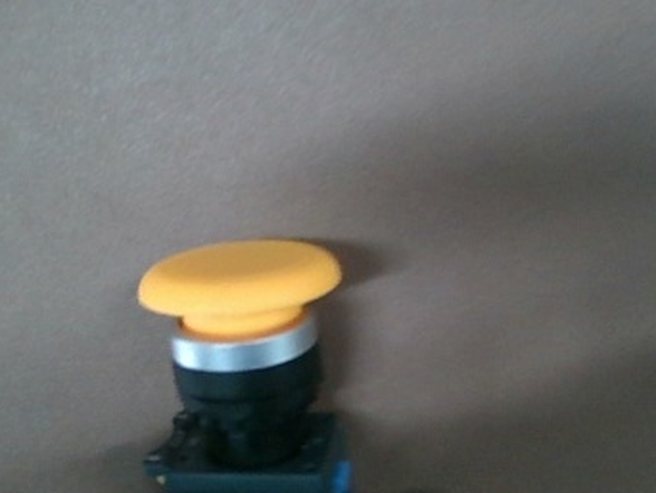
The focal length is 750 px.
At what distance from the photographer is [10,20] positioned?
0.524ft

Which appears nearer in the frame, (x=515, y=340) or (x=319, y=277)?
(x=319, y=277)

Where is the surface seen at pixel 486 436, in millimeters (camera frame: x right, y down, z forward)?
(34, 41, 161)

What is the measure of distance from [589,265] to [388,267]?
41 millimetres

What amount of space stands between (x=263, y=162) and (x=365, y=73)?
28 millimetres

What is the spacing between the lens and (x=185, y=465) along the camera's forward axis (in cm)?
14.3

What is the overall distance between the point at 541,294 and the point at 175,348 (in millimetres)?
75

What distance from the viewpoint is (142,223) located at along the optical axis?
0.163 meters

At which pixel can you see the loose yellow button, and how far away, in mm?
[250,417], 139 mm

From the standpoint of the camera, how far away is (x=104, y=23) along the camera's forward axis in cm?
15.7

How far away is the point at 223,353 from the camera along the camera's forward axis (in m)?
0.134

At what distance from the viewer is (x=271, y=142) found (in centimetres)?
15.6

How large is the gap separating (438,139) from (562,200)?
1.10 inches

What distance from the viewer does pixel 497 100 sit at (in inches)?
5.84

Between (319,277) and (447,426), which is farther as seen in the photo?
(447,426)

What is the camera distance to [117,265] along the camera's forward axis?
16.6 centimetres

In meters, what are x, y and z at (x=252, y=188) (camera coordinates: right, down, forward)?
(-0.016, -0.012, 0.159)
